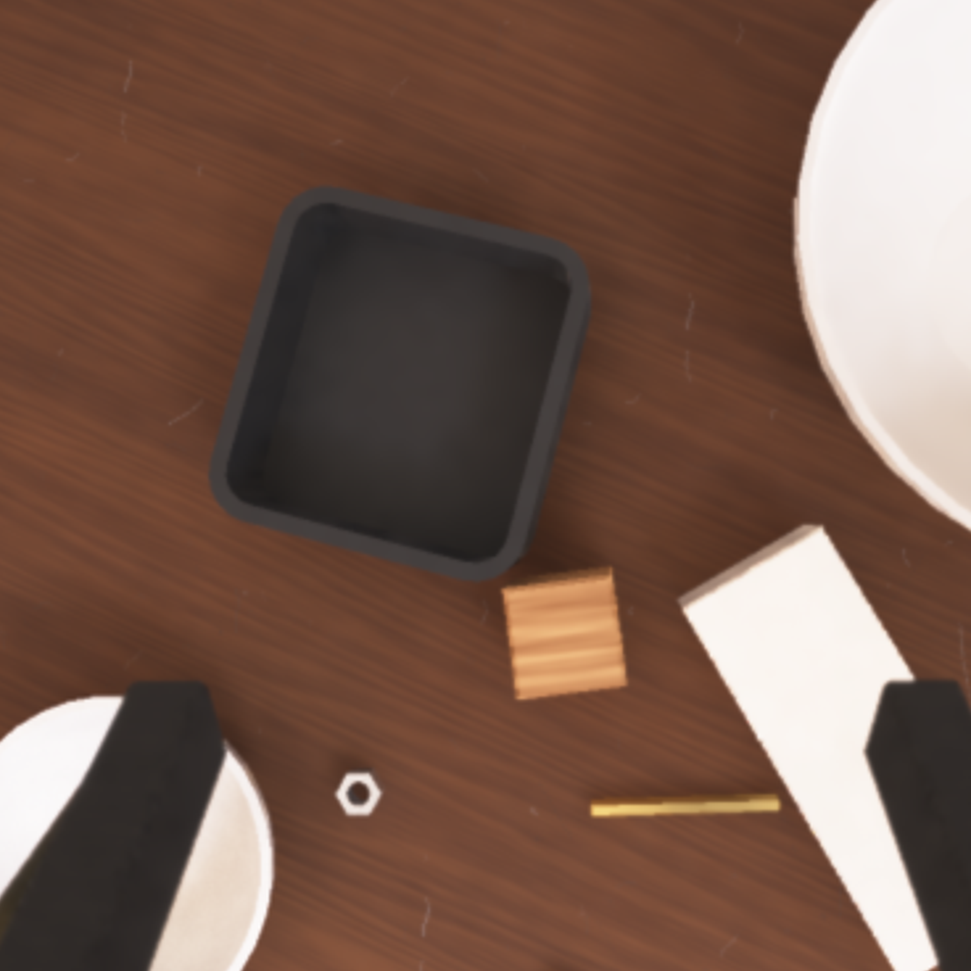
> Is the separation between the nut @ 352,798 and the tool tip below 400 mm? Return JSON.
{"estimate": true}
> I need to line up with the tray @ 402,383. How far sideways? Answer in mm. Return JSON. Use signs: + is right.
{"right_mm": -52}
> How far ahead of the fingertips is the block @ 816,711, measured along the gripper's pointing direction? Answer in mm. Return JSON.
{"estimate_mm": 113}
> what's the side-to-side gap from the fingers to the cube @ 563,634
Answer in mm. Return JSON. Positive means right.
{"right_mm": 3}
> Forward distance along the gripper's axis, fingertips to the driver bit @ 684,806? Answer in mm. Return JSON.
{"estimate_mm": 110}
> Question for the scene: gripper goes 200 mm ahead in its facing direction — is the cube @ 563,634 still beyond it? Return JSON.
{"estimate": false}
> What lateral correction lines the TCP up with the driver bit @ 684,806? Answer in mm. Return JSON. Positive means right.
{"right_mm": 43}
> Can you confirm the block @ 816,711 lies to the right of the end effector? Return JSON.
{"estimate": true}
